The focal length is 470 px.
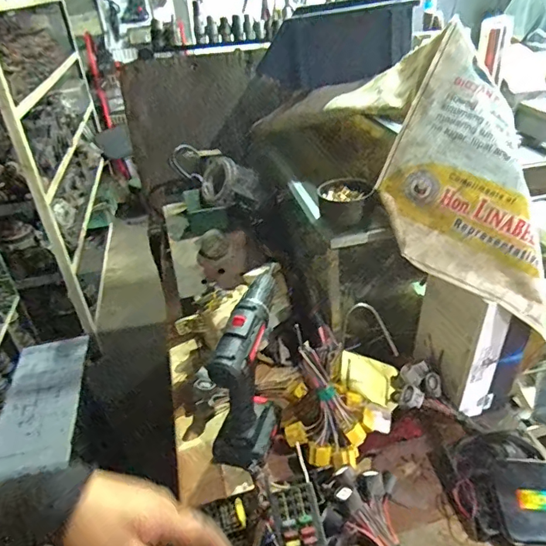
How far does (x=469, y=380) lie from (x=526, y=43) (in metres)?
1.906

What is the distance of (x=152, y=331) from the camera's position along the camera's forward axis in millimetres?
2354

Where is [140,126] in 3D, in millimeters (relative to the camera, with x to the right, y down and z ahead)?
(-340, -377, 1201)

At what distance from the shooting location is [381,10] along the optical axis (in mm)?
845

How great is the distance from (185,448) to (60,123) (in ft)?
6.714

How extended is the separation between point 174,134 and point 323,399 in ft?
2.953

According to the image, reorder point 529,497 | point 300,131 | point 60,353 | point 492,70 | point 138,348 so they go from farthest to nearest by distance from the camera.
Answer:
point 138,348 → point 60,353 → point 492,70 → point 300,131 → point 529,497

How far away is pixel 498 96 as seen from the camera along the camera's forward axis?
0.580 meters

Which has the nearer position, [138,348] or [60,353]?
[60,353]

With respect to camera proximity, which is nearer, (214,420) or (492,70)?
(214,420)

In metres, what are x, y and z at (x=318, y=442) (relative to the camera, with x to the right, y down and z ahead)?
(0.061, 0.224, 0.616)

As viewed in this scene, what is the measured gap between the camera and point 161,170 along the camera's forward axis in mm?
1284

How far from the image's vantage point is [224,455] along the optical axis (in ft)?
2.129

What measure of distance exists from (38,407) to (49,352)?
22.0cm

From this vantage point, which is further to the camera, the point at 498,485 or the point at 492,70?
the point at 492,70

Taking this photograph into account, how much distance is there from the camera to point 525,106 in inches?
64.23

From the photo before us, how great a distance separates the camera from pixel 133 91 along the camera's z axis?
3.796 ft

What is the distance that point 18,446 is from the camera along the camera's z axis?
1232 mm

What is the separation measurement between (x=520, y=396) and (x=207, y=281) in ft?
3.730

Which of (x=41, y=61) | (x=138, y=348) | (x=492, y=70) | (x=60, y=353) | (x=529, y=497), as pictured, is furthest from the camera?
(x=138, y=348)

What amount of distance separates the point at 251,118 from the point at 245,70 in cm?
12.1

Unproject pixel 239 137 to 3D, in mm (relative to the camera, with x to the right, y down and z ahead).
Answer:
(-89, -363, 1247)

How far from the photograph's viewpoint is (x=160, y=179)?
1.294m
